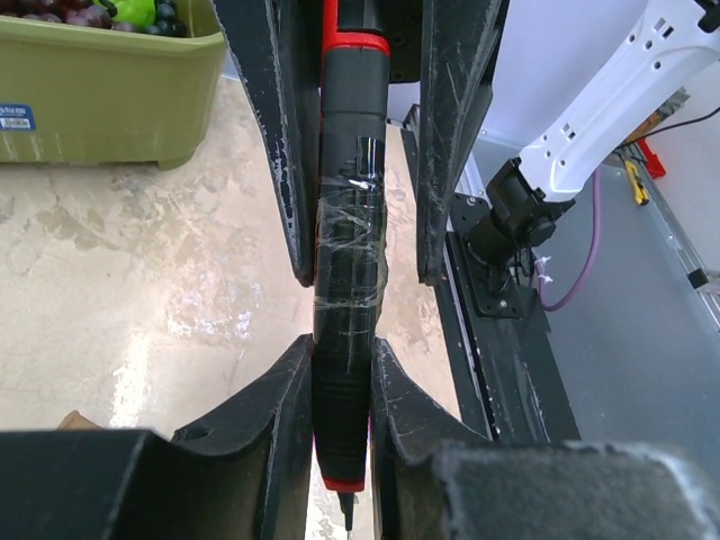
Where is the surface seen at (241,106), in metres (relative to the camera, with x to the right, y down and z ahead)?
(-0.167, -0.222, 0.579)

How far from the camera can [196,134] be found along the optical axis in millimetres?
453

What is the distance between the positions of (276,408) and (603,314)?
659 millimetres

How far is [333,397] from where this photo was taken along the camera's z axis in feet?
0.396

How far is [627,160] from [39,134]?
40.75 inches

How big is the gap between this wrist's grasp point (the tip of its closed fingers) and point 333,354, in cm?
3.1

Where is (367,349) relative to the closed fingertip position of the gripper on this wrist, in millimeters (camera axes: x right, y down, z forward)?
(8, -4, -29)

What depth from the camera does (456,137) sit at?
0.352ft

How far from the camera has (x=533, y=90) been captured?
73.6cm

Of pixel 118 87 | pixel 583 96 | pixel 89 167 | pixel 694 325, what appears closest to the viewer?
pixel 118 87

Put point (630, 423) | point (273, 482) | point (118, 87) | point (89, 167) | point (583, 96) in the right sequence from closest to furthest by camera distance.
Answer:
point (273, 482)
point (118, 87)
point (583, 96)
point (89, 167)
point (630, 423)

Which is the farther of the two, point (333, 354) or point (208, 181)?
point (208, 181)

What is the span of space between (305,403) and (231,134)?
1.649 ft

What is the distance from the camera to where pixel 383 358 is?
0.119 metres

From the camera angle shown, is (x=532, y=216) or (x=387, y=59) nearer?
(x=387, y=59)

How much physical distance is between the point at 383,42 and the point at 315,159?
3.7cm

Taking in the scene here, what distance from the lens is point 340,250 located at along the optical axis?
0.366ft

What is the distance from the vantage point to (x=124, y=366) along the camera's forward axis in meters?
0.357

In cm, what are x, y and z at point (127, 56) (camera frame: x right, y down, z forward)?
(-18.4, -16.6, 33.2)

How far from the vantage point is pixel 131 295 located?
15.36 inches

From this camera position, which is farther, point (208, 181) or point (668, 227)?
point (668, 227)

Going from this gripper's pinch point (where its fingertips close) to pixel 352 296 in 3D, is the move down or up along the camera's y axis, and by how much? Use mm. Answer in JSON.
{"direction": "up", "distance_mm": 18}

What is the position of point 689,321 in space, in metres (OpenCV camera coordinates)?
(0.532, 0.079, 0.717)

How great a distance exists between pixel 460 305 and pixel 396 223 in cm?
13.5

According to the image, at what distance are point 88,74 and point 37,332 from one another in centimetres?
20.6

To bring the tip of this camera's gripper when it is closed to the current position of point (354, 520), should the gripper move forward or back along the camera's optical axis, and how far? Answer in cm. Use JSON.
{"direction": "forward", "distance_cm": 21.6}

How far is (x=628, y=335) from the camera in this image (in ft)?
2.072
